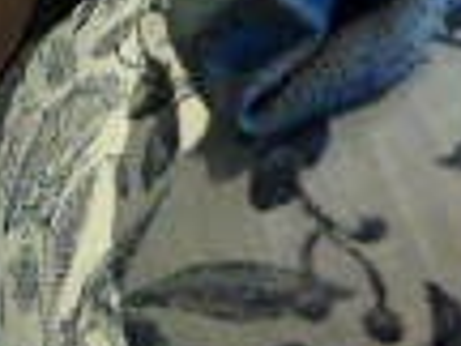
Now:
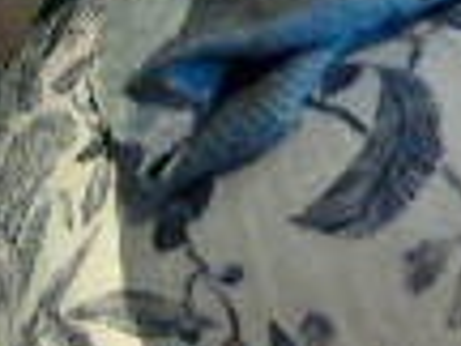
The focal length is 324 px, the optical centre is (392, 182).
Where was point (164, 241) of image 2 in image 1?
[263, 198]
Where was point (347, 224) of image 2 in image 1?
out of view
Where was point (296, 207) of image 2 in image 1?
[444, 146]
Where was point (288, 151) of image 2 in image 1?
[419, 88]
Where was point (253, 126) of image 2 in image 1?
[383, 55]
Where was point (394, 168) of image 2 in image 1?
out of view
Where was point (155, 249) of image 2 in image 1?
[254, 209]
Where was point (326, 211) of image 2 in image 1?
out of view
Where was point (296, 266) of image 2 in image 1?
[454, 218]
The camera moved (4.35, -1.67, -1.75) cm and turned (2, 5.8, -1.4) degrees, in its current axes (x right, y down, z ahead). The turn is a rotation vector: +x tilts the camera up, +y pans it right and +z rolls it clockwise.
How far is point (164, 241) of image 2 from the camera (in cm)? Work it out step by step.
Match in image 1: (263, 198)
Lens distortion: too large to triangulate
Estimated depth ≈ 11.6 cm
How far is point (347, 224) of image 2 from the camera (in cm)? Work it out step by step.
Match in image 1: out of view, so can't triangulate
Estimated depth ≈ 12.0 cm
